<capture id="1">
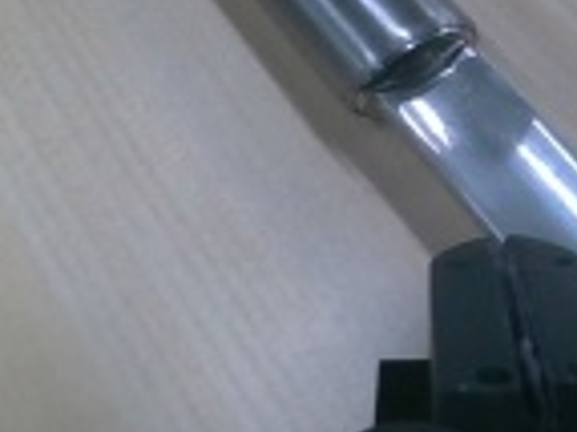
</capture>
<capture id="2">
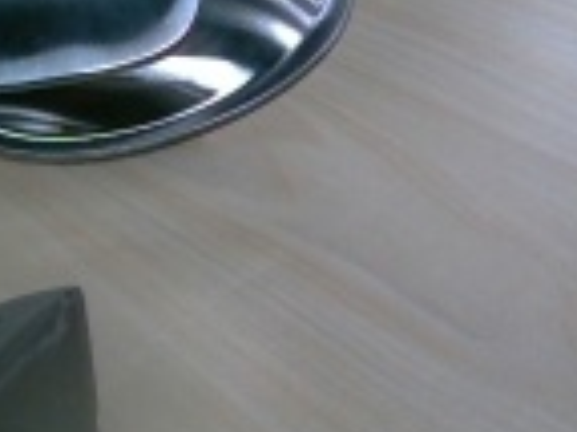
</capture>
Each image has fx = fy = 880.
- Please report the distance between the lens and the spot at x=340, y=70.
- Approximately 27.9 cm.
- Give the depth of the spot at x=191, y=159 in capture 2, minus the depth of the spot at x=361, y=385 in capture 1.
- 15.3 cm.
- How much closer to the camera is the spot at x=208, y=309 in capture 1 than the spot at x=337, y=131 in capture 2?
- 14.0 cm.
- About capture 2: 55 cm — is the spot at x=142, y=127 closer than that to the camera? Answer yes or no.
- Yes.
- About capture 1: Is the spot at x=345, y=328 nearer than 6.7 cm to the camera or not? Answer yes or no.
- No.
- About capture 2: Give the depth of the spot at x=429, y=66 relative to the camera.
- Approximately 27.0 cm.
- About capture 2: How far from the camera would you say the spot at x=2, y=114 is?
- Approximately 29.4 cm.
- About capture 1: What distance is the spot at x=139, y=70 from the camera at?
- Approximately 13.6 cm.
